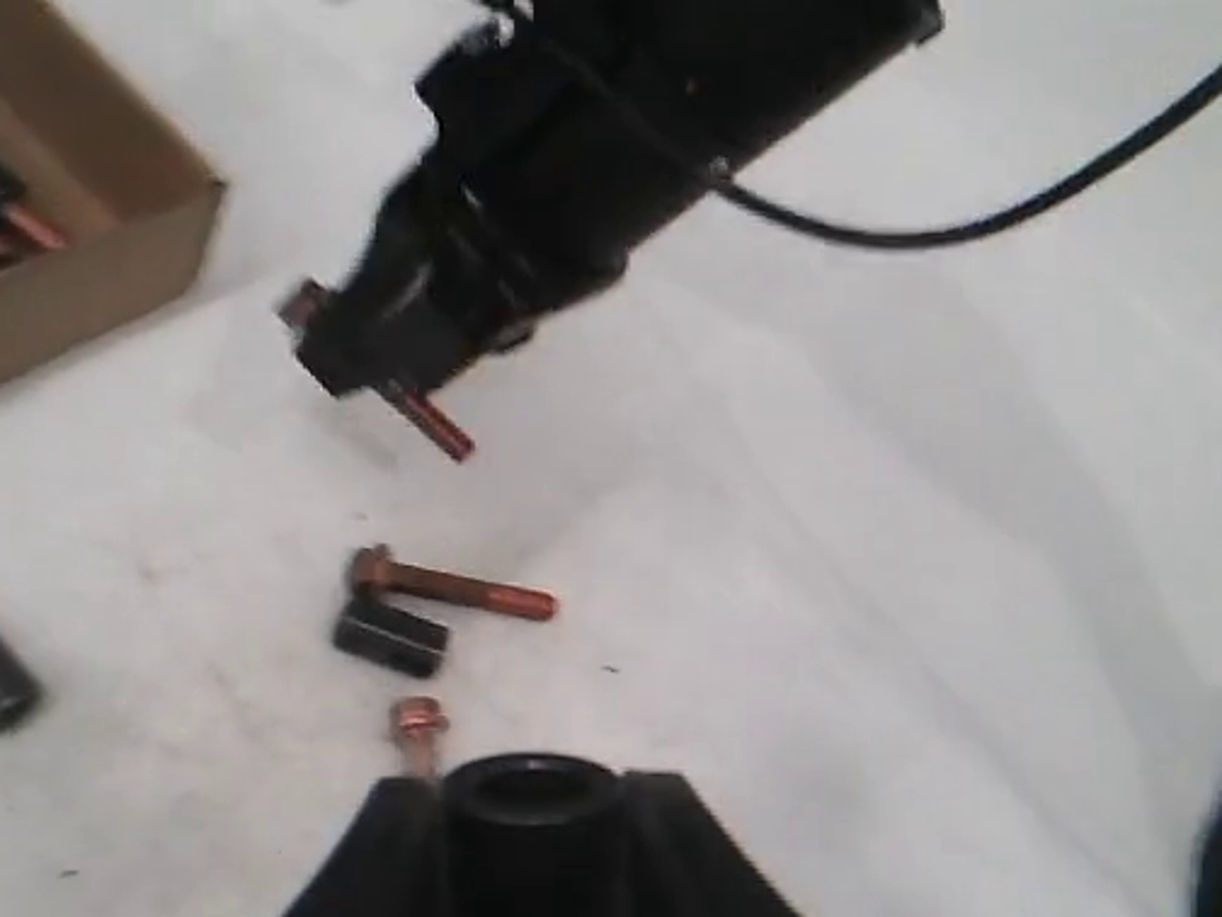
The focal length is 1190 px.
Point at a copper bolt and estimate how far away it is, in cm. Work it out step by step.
Position in the image: (377, 571)
Opposite edges: (350, 566), (556, 599)
Size in the image = √((556 − 350)² + (599 − 566)²) = 209 px
True size ≈ 7.3 cm
Distance = focal length × true size / size in the image = 1190 × 7.3 / 209 = 41.6 cm
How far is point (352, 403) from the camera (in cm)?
43.1
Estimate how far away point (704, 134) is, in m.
0.258
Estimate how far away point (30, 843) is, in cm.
31.0
